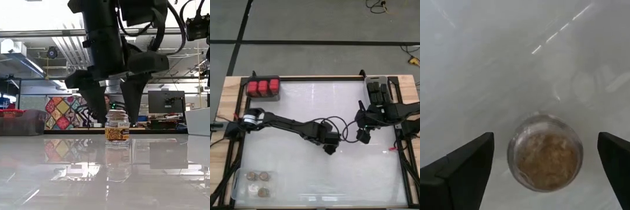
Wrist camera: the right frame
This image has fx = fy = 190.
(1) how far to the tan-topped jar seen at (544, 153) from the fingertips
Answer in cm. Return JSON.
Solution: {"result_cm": 1.6}
